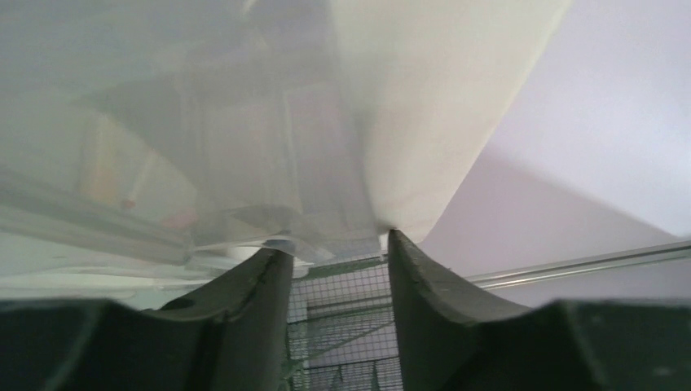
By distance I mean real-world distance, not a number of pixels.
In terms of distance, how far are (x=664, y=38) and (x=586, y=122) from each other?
0.120 m

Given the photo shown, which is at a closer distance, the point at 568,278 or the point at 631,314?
the point at 631,314

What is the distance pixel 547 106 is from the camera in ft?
1.497

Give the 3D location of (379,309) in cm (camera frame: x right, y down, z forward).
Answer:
(7.7, 27.0, 83.5)

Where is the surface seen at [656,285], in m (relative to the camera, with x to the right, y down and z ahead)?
(0.698, 0.200, 0.783)

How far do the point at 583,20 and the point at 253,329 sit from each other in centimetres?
45.3

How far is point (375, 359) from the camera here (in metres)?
0.613

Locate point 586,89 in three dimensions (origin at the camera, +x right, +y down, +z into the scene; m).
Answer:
(0.303, -0.137, 0.440)

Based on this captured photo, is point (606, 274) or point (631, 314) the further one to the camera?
point (606, 274)

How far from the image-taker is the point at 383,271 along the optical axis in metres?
0.801

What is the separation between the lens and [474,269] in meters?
0.817

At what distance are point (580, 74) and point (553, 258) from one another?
519mm

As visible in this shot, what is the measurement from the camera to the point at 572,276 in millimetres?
813

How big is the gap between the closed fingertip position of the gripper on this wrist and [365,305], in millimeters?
738

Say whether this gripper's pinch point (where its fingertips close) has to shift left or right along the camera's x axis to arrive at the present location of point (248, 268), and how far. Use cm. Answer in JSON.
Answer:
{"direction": "left", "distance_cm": 2.7}

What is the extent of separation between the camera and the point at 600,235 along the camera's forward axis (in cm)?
74.2

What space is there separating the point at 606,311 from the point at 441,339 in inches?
1.75

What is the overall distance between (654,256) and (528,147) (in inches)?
22.35

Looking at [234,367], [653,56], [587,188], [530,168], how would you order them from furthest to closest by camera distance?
[587,188] → [530,168] → [653,56] → [234,367]

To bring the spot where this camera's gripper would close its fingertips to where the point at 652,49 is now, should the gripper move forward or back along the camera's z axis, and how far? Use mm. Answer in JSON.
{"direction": "forward", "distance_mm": 253}

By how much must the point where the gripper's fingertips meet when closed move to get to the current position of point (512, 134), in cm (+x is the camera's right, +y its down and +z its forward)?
(23.4, -10.5, 34.2)

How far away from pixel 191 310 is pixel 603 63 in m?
0.515

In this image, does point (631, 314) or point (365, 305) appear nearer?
point (631, 314)

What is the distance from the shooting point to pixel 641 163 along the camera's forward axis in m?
0.564

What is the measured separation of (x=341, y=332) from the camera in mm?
821

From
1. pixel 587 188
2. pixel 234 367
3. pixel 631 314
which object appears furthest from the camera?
pixel 587 188

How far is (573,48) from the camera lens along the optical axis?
1.291 feet
